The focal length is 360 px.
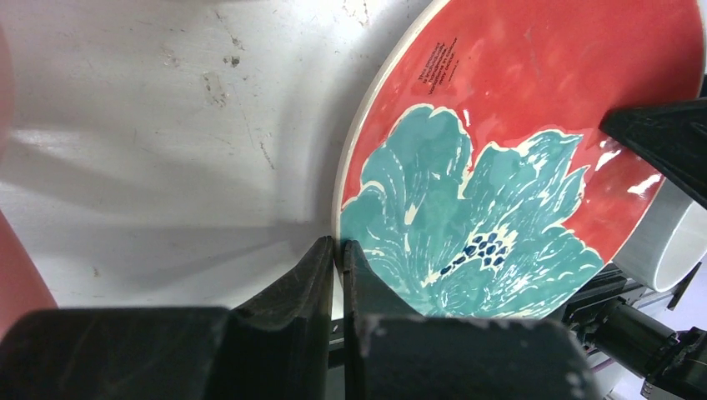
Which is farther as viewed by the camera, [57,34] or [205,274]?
[205,274]

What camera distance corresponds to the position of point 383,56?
14.1 centimetres

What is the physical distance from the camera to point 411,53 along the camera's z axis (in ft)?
0.42

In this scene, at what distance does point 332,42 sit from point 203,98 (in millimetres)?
49

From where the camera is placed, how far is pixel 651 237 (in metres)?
0.23

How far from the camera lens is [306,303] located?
0.08 metres

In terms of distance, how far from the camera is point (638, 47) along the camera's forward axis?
0.567ft

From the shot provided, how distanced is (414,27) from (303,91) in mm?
45

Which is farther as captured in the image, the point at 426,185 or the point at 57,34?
the point at 426,185

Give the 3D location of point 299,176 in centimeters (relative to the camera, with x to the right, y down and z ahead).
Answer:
(-2.1, -1.1, 14.4)

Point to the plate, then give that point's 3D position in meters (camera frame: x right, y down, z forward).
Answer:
[517, 150], at (0.084, -0.027, 0.181)

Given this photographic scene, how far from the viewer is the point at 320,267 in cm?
10.7

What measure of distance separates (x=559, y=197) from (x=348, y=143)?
0.15 meters

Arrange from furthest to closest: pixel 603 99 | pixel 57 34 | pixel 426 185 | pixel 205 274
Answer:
pixel 603 99 > pixel 426 185 > pixel 205 274 > pixel 57 34

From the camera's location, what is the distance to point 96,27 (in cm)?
9.5

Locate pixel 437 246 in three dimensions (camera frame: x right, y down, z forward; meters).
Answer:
(0.044, 0.022, 0.187)

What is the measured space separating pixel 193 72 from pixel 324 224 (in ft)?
0.26

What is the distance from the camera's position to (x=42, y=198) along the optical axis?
0.342 feet
